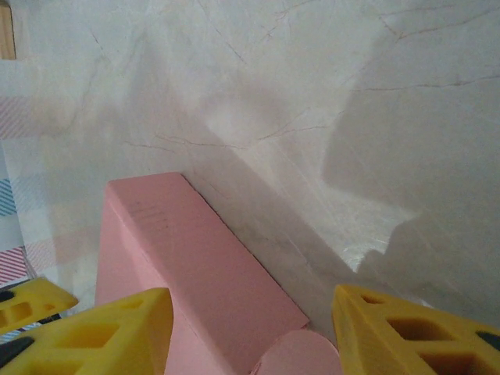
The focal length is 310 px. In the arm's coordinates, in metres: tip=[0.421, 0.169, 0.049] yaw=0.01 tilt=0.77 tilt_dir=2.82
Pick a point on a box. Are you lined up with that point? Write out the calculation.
Box: at (195, 265)
Going straight down, the gripper lands at: (315, 261)
Error right in the image ≈ -0.040 m
Error up in the image ≈ -0.005 m
Image right, in the arm's axes = (cos(yaw), sin(yaw)) = (cos(0.01), sin(0.01)) = (1.000, 0.010)
Image up, in the arm's axes = (-sin(yaw), cos(yaw)) = (-0.010, 1.000)
Move = error right × image right + error up × image up = -0.040 × (1.000, 0.010) + (-0.005) × (-0.010, 1.000) = (-0.040, -0.005) m
Goal = tip + move = (0.421, 0.169) + (-0.040, -0.005) = (0.381, 0.164) m
Length of the move = √((-0.040)² + (-0.005)²) = 0.040 m
Lined up (within 0.02 m)? 0.040 ≥ 0.02, so no
